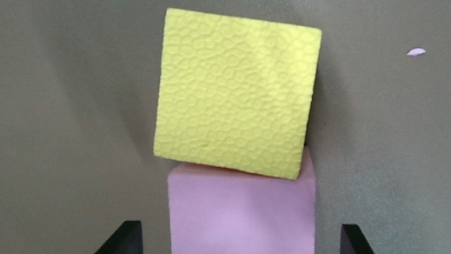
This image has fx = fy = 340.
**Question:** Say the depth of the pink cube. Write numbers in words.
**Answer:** six inches

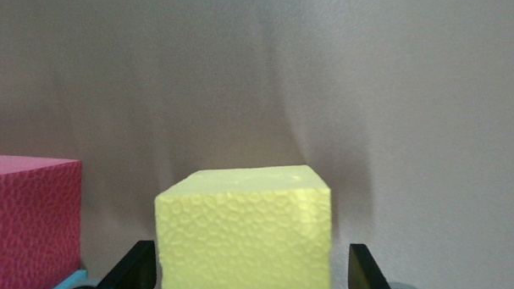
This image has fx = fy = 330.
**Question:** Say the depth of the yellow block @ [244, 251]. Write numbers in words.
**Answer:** four inches

